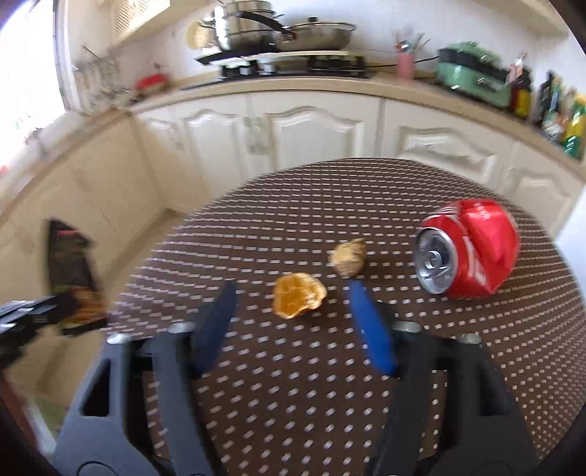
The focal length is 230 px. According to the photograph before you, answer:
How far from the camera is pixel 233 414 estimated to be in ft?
0.33

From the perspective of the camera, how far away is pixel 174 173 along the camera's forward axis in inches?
41.72

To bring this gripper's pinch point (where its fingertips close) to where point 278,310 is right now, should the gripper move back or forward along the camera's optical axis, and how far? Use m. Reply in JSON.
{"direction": "forward", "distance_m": 0.020}

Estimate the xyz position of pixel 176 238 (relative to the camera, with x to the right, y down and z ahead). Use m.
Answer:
(-0.127, 0.014, 0.221)

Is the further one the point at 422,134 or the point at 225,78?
the point at 225,78

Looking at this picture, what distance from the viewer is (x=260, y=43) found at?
721mm

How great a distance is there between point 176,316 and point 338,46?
35.18 inches

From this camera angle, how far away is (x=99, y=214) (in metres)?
0.86

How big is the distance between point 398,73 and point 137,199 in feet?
4.88

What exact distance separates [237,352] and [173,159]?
3.621ft

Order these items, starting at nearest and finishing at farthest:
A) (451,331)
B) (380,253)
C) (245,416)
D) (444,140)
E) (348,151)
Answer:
(245,416), (451,331), (380,253), (444,140), (348,151)

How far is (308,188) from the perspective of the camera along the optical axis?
26.6 centimetres

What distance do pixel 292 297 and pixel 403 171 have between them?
241mm

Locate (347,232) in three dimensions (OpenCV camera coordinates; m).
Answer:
(0.050, 0.006, 0.209)

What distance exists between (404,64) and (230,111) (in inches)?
27.96

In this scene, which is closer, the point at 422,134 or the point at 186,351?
the point at 186,351

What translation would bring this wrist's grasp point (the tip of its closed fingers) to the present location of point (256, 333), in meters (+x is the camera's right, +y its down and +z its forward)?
(-0.027, 0.039, 0.016)

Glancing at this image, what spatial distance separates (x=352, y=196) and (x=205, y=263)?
6.74 inches

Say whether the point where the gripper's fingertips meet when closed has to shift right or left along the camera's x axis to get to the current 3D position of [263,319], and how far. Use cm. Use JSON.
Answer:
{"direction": "left", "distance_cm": 2.3}

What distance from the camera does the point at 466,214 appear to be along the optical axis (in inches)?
5.99

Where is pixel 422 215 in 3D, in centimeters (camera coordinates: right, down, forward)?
(14.0, -1.2, 22.0)

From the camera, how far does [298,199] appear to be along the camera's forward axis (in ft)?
0.83

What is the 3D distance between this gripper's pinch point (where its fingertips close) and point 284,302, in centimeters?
2.9

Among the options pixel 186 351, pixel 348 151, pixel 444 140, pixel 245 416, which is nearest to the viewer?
pixel 186 351

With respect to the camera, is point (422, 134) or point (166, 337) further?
point (422, 134)

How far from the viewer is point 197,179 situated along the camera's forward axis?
1.01m

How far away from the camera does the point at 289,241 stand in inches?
8.12
